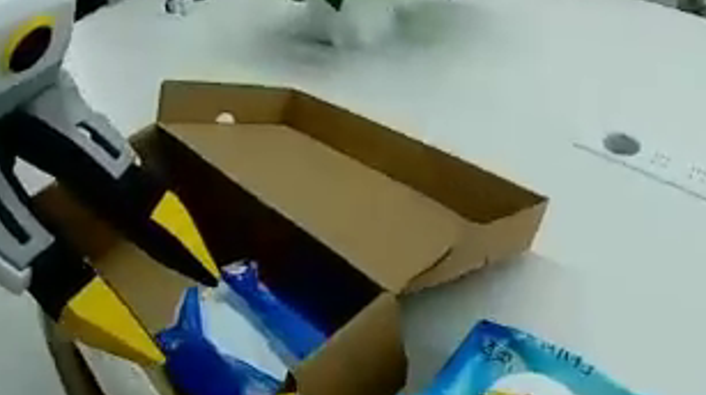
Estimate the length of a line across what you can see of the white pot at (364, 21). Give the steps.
Physical span ≈ 14.4 cm
Edge pixels: (304, 8), (396, 8)
Span in the image = 396 - 304 = 92 px
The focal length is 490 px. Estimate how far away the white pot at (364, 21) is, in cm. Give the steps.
Distance = focal length × physical span / span in the image = 490 × 14.4 / 92 = 76.7 cm
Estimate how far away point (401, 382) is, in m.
0.27
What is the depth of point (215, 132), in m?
0.41
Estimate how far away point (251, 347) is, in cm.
23.4
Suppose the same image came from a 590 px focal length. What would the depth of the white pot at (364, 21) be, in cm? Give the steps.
Distance = focal length × physical span / span in the image = 590 × 14.4 / 92 = 92.3 cm
